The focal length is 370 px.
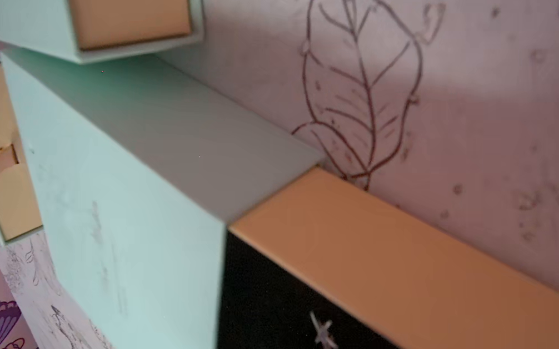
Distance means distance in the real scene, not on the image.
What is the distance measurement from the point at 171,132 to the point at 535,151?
7.6 centimetres

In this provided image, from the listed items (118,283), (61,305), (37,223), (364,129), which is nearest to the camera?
(364,129)

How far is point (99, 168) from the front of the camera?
0.315 feet

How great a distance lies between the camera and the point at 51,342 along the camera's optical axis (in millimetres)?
447

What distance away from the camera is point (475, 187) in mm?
73

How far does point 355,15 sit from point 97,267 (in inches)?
4.13

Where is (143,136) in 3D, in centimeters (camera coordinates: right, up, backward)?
(-3.1, 0.8, -8.9)

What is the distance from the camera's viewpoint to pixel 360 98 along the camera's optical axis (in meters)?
0.083

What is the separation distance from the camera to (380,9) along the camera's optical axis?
7.3 cm

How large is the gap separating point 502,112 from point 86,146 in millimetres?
93

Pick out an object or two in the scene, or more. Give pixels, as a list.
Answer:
- star earring (324, 335)

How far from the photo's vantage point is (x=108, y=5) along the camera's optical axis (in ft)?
0.284

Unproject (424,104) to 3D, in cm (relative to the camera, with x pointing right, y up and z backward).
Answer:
(2.9, 1.3, -7.4)

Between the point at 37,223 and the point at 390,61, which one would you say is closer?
the point at 390,61

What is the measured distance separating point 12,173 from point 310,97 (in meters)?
0.193

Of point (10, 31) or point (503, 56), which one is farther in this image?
point (10, 31)

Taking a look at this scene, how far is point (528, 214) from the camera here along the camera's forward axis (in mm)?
68

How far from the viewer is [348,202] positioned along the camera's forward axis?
0.262 ft
